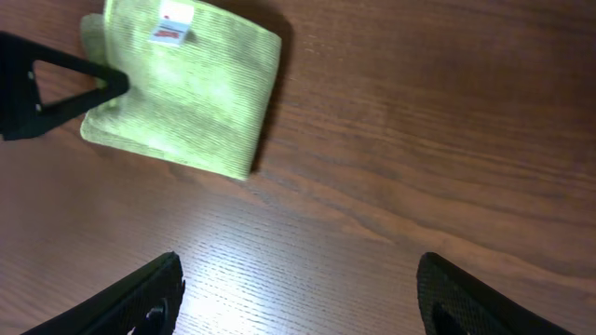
**Along the gripper's forward direction, how far do the fingertips have left to the green cloth @ x=184, y=120, in mm? Just the number.**
172

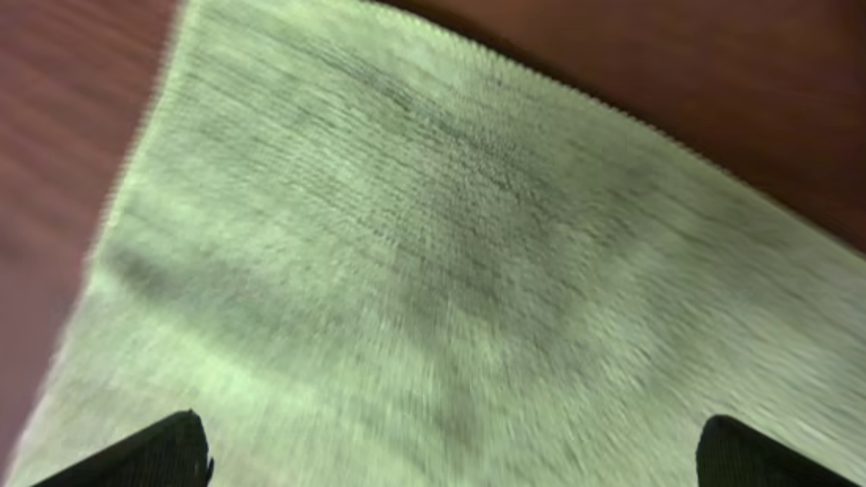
**Along the gripper's forward direction, how far do the fingertips have left to the green cloth @ x=453, y=291, in mm? Just the number.**
78

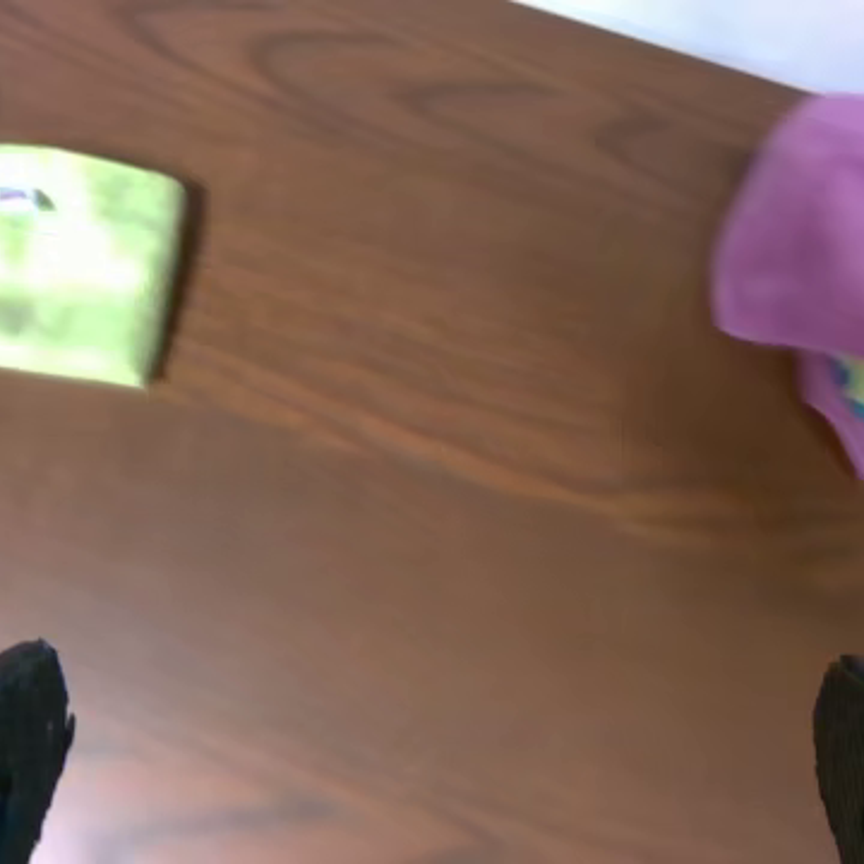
**Along the gripper's forward direction, how far do the fingertips have left to the green cloth @ x=34, y=229, in mm? Just the number.**
364

